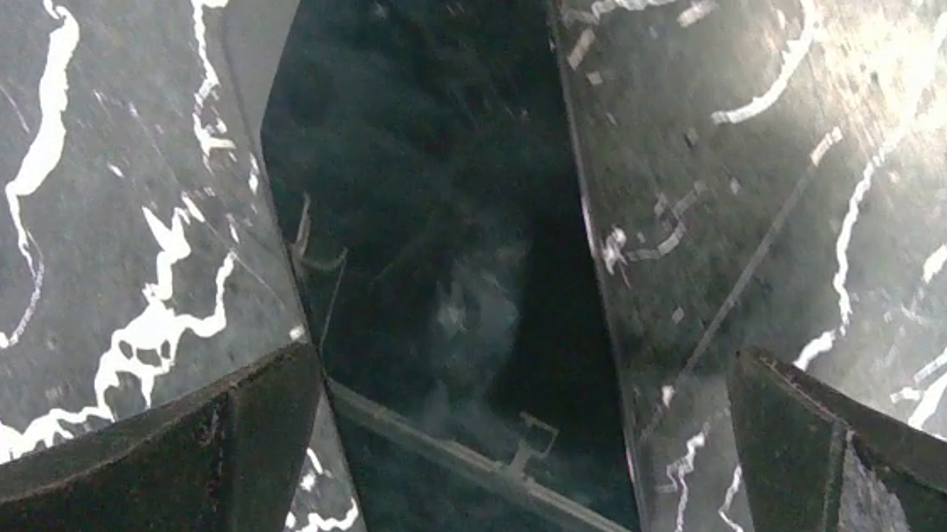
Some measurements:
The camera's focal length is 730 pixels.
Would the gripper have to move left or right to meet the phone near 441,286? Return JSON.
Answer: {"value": "left"}
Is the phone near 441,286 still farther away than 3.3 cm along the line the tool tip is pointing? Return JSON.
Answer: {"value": false}
